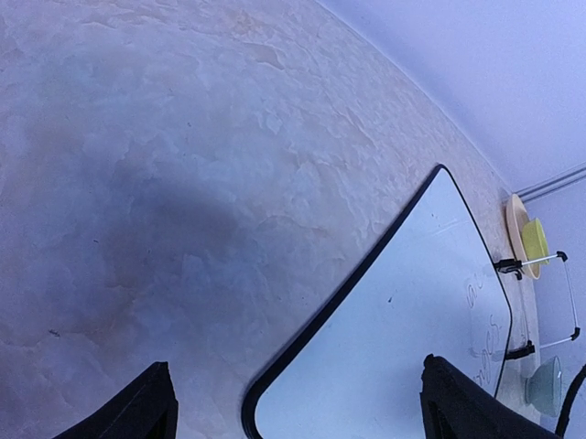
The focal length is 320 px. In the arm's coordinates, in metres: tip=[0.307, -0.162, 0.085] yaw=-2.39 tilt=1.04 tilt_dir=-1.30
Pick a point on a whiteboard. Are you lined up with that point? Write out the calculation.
Whiteboard: pixel (424, 294)
Where the gripper would land if it went straight down: (204, 369)
Offset right in the picture ≈ 0.217 m
Offset up in the picture ≈ 0.058 m
Picture right, in the arm's axes = (cos(yaw), sin(yaw)) = (cos(-2.39), sin(-2.39)) = (-0.731, -0.683)
Picture up, in the arm's axes = (-sin(yaw), cos(yaw)) = (0.683, -0.731)
Move = offset right × picture right + offset up × picture up = 0.217 × (-0.731, -0.683) + 0.058 × (0.683, -0.731) = (-0.119, -0.191) m
Goal = tip + move = (0.307, -0.162) + (-0.119, -0.191) = (0.188, -0.353) m
Length of the move = √((-0.119)² + (-0.191)²) = 0.225 m
Lined up (within 0.02 m)? 0.225 ≥ 0.02, so no
